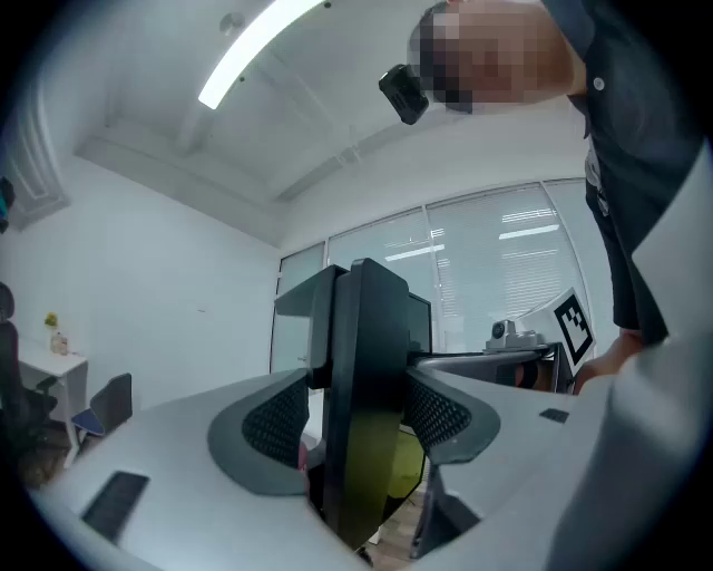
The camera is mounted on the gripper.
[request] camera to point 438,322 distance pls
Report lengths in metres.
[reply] 1.110 metres
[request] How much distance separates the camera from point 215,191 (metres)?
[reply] 1.745 metres
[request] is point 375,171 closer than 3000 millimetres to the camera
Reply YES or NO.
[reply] YES
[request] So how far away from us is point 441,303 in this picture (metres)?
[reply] 1.125 metres
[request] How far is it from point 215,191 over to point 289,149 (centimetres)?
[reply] 117.8 centimetres
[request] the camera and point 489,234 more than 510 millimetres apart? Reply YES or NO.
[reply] YES
